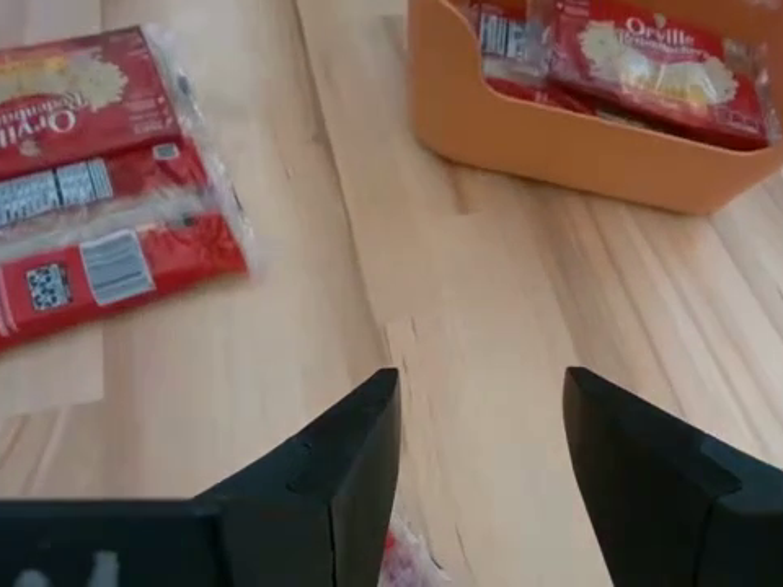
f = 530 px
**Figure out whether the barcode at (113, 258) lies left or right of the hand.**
left

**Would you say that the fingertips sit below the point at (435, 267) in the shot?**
yes

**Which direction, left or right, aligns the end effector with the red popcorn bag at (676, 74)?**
right

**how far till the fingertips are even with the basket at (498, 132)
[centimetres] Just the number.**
24.1

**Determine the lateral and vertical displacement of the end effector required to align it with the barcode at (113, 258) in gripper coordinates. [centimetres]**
18.0 to the left, 2.1 down

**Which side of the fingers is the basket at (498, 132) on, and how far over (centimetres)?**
2.6 to the right

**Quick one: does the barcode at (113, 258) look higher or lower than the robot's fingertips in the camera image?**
higher

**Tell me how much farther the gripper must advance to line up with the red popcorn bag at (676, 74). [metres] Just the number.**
0.288

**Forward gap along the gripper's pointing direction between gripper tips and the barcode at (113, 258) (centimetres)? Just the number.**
16.6

